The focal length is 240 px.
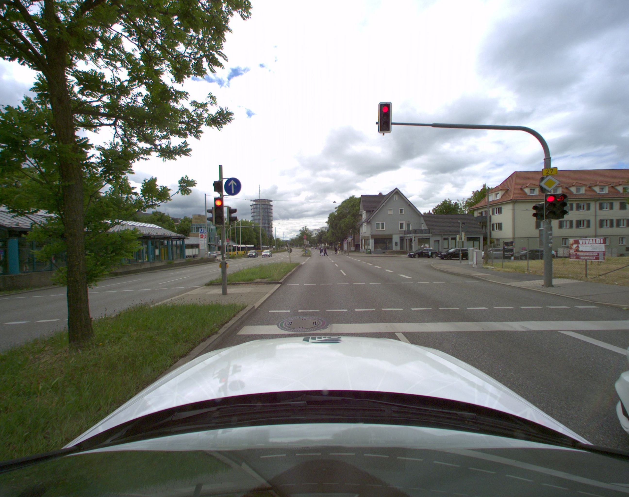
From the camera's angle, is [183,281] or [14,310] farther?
[183,281]

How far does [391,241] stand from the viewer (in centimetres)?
4521

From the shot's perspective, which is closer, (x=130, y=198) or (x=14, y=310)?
(x=130, y=198)

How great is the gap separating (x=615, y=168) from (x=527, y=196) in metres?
22.1

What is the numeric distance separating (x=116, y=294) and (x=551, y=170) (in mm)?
16620

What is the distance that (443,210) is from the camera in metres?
51.8

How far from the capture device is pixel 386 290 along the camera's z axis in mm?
8390

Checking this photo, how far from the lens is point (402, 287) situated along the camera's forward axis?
28.6 feet

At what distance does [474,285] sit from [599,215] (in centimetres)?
5148

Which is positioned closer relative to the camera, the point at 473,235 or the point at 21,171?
the point at 21,171

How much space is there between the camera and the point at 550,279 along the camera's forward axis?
30.6 ft

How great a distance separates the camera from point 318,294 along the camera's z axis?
25.5 ft

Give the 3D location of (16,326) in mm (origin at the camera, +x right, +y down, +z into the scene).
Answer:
(-6766, 1752, 5272)

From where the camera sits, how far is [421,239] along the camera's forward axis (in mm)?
43599

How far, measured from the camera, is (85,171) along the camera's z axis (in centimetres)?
307

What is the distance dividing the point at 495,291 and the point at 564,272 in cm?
528

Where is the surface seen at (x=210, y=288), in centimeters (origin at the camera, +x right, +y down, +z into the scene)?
(-424, 158, 921)

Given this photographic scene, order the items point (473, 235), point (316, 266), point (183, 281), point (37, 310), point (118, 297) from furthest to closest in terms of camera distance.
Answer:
point (473, 235)
point (316, 266)
point (183, 281)
point (118, 297)
point (37, 310)

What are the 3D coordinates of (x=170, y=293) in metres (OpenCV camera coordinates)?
(-5.46, 1.67, 8.69)

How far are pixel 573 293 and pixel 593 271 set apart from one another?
572cm

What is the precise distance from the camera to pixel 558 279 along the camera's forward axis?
9.33m

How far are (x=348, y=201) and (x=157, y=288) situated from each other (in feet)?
184

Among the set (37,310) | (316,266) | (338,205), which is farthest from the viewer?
(338,205)
